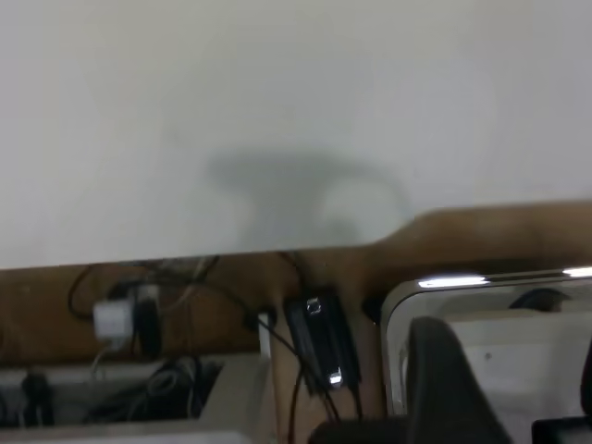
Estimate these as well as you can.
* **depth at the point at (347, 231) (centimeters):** 46.4
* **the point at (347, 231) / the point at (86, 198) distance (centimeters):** 21.5
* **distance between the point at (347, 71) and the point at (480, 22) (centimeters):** 10.8
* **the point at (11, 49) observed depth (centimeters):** 45.3
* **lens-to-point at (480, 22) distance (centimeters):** 44.0
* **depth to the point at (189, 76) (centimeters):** 45.1
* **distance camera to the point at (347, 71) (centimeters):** 44.7
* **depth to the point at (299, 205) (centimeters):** 46.2
